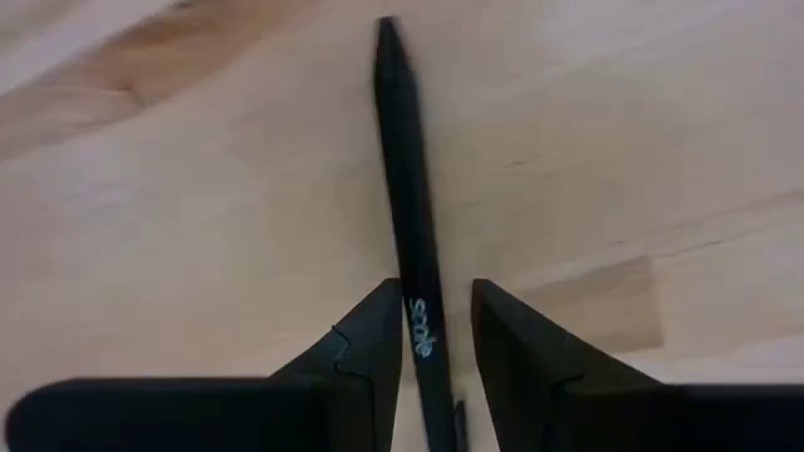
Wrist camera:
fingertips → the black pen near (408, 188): 32mm
